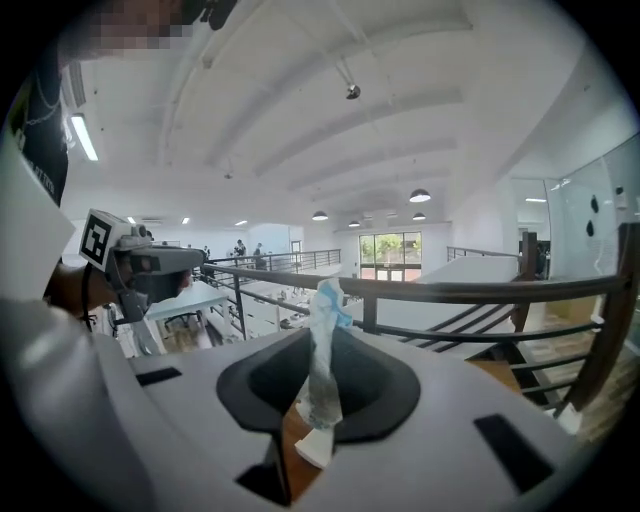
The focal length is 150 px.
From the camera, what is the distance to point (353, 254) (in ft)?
21.724

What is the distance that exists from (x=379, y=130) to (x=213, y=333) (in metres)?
5.251

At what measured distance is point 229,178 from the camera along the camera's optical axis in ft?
10.126

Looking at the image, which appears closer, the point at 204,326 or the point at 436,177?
the point at 204,326

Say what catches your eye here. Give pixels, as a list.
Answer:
- packet (323, 370)

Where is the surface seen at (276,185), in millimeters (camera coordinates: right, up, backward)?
(-1799, 2731, -5584)

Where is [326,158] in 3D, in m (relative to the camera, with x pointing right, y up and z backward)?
(0.147, 2.911, -4.154)

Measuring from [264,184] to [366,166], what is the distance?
3776 millimetres

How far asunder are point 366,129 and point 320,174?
7.791 ft

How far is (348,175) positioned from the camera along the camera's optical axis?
5.052 metres

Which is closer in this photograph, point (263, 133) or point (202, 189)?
point (263, 133)

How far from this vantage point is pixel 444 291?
1.563 ft

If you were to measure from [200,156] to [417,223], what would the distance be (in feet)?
26.396

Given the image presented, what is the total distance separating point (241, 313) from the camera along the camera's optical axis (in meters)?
1.576

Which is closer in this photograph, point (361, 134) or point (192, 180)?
point (361, 134)

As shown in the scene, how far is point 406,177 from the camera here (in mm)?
4691

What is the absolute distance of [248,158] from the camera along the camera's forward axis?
3770mm

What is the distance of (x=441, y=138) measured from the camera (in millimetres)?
2684
